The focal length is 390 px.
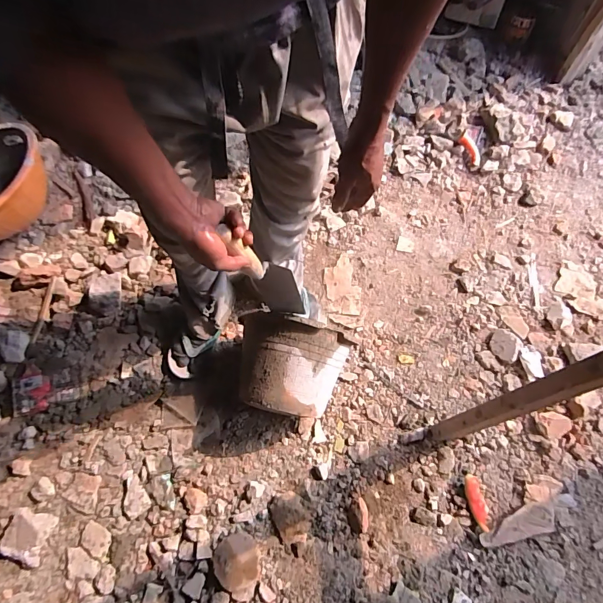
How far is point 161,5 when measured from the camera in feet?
0.997

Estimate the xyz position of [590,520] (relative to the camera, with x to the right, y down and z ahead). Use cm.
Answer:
(63.6, 48.3, 81.0)

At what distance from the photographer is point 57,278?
1114mm

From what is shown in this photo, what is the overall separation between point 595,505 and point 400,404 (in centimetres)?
47.4

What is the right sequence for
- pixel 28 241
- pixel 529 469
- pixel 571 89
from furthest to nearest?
pixel 571 89 > pixel 28 241 > pixel 529 469

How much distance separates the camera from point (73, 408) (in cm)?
97.0

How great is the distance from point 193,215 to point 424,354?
0.730m

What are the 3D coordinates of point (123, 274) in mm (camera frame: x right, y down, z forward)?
(-488, -73, 1114)

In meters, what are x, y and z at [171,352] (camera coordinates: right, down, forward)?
(-0.326, 0.129, 1.000)

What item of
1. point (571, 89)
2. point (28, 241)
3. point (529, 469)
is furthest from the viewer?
point (571, 89)

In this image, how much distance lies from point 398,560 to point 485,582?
18.1 cm

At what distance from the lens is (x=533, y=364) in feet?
3.175

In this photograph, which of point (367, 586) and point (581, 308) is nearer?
point (367, 586)

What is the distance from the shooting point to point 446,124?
129.5 centimetres

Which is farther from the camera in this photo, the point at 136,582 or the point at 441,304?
the point at 441,304

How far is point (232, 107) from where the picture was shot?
1.759 feet

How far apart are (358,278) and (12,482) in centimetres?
96.0

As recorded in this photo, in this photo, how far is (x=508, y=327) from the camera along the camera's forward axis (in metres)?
1.023

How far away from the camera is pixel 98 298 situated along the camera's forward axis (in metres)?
1.062

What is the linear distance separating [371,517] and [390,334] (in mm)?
451

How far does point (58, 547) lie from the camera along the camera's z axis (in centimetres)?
83.0

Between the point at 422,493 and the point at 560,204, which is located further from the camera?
the point at 560,204

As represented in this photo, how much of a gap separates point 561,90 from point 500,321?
92.2 cm
